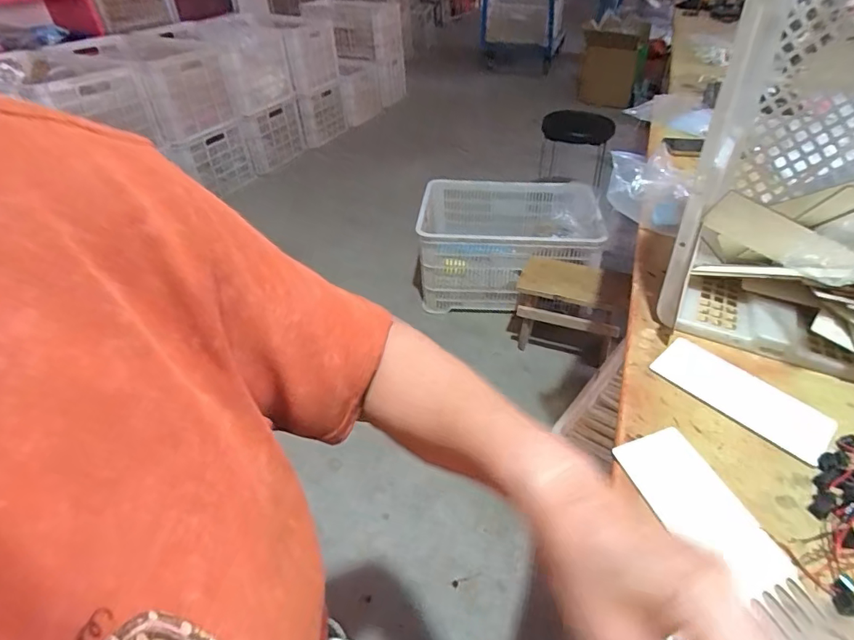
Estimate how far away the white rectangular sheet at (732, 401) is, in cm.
43.7
